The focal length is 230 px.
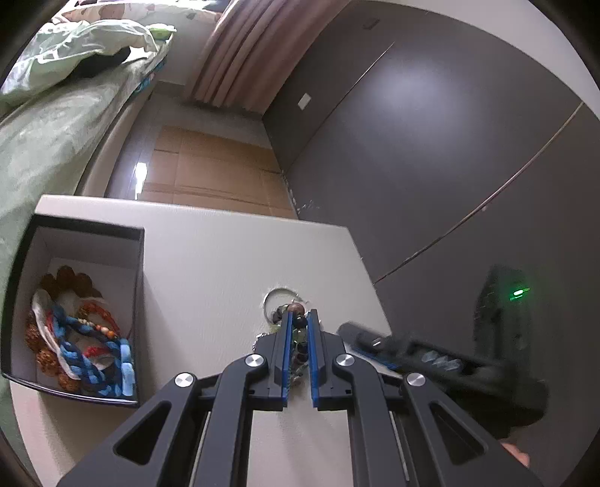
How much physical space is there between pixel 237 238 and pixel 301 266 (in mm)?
85

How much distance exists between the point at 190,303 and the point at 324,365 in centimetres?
14.9

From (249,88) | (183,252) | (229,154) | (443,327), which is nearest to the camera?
(183,252)

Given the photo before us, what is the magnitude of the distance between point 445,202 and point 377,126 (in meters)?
0.396

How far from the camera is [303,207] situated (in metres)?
1.045

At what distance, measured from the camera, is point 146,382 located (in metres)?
0.127

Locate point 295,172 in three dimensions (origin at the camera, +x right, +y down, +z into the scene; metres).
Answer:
(-0.022, -0.426, 1.111)

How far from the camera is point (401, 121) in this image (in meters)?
0.637

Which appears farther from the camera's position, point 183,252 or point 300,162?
point 300,162

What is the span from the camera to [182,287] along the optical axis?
0.188m

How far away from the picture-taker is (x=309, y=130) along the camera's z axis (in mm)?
1030

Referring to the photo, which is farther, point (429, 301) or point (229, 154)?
point (229, 154)

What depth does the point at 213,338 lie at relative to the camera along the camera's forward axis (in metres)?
0.180

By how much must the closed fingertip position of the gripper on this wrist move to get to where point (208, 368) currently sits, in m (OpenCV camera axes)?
(-0.075, 0.057, 0.033)

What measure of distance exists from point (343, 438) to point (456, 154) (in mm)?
701

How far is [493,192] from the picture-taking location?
16.62 inches

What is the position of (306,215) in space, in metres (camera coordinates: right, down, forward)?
(0.028, -0.188, 1.031)

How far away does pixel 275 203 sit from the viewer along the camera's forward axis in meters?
1.048

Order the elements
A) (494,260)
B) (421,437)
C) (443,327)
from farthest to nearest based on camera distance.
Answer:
1. (443,327)
2. (494,260)
3. (421,437)

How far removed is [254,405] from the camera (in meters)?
0.067

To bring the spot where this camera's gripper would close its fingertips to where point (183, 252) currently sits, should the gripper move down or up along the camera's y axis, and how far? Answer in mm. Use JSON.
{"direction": "up", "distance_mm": 39}

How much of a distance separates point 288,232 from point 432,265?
47.6cm

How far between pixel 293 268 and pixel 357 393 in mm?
215

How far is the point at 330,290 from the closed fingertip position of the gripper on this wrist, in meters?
0.162

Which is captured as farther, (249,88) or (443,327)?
(249,88)

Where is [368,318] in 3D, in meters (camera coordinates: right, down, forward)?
(0.093, 0.084, 0.296)

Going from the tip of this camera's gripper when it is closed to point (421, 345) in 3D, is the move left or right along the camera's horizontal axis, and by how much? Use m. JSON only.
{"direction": "right", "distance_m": 0.076}
